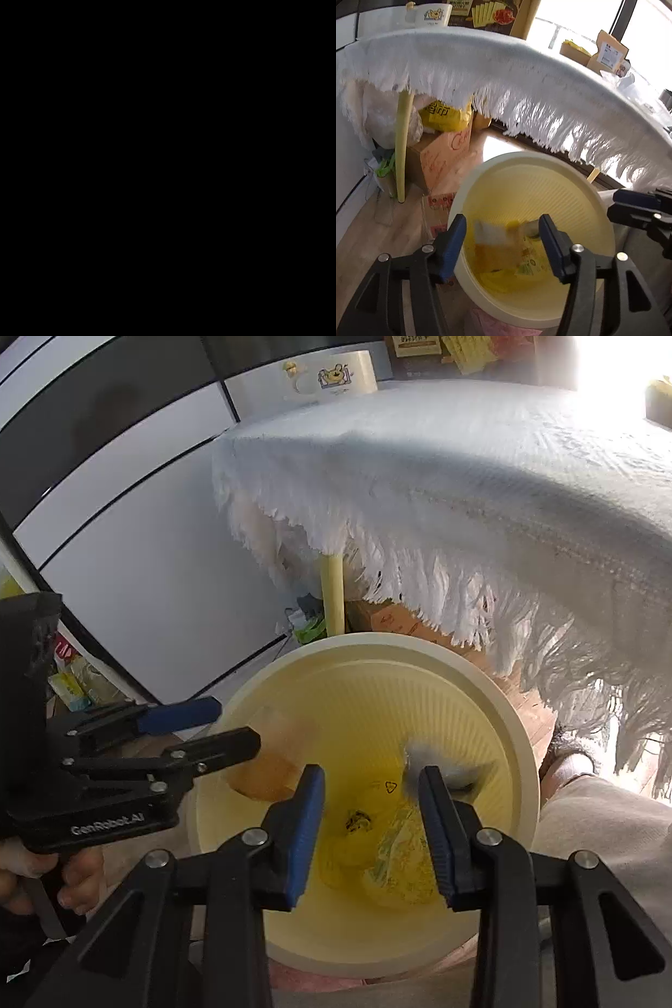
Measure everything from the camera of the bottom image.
nearer item, point <554, 520> vs point <227, 472>: Point <554, 520>.
measured depth of point <641, 751>: 3.8 inches.
which farther point <205, 453> vs point <346, 920>: Point <205, 453>.
point <497, 741> depth: 7.5 inches.
depth of point <151, 718>: 7.5 inches.
point <497, 741> to point <554, 520> straight line: 5.6 inches.
